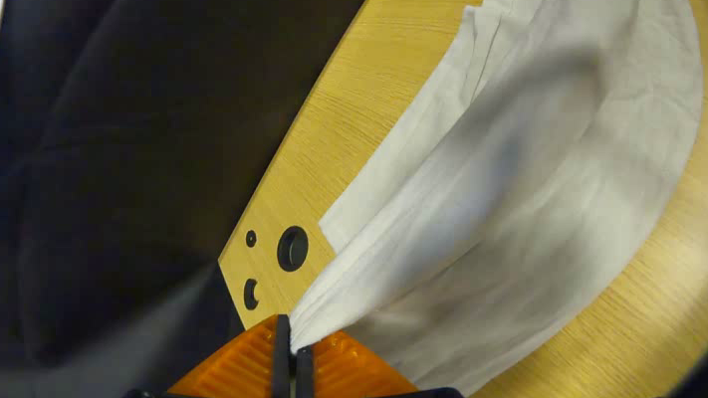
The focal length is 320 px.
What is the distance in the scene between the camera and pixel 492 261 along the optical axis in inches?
6.47

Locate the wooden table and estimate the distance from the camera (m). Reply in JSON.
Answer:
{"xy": [384, 59], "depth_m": 0.296}

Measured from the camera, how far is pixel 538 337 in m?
0.151

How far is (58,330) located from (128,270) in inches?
6.38

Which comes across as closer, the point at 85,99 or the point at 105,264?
the point at 85,99

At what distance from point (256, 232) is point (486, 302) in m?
0.285

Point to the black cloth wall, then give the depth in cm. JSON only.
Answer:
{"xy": [135, 108], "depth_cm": 21.1}

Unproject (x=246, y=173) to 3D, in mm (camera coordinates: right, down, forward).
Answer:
(-127, -34, 362)

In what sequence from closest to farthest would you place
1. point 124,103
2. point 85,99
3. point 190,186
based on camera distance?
point 85,99, point 124,103, point 190,186

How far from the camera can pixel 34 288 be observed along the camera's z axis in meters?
0.202

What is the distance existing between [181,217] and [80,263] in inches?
5.40

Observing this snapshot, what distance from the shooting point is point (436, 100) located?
24.1cm

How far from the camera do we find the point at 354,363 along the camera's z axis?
0.095 m

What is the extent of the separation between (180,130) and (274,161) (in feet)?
0.452

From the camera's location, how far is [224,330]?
421mm

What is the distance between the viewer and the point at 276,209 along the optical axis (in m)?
0.357

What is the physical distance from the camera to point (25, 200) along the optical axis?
0.541ft

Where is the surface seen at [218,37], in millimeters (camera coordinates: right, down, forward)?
(-113, -161, 226)
